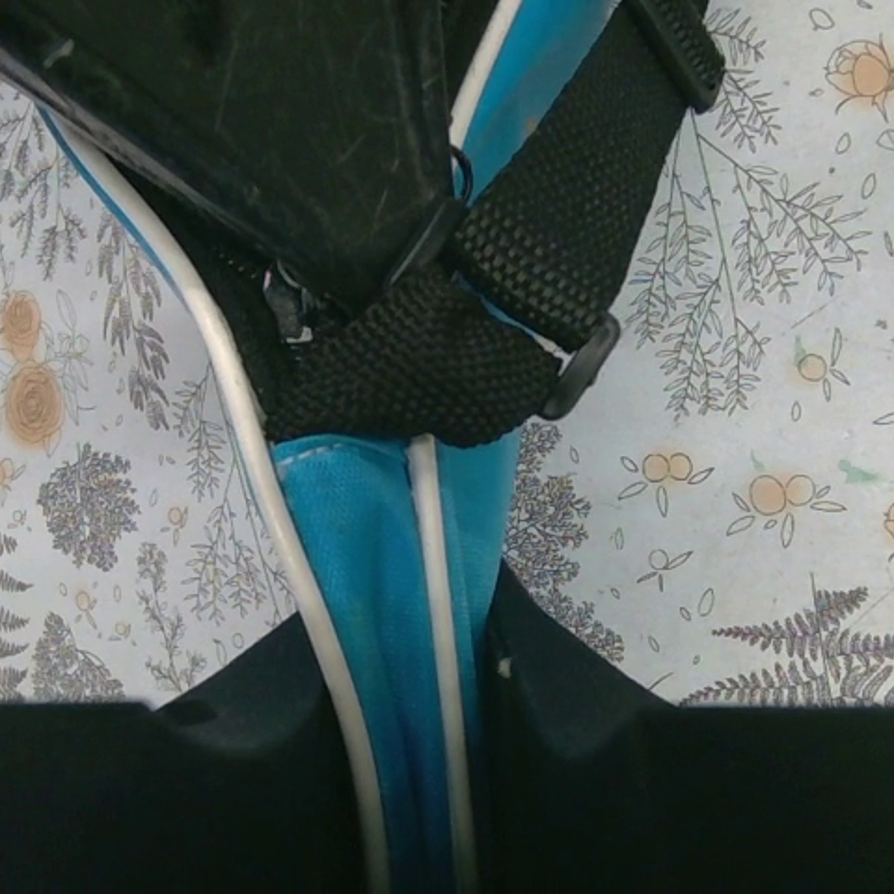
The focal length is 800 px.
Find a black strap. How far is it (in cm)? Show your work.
Position in the image: (429, 367)
Endpoints: (475, 207), (615, 338)
Apparent size = sqrt((615 - 475)**2 + (338 - 207)**2) = 192 px
True size ~ 2.1 cm
Distance = focal length * true size / apparent size = 800 * 2.1 / 192 = 8.8 cm
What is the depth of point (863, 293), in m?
0.247
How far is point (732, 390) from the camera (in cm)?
26.3
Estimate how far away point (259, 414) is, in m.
0.083
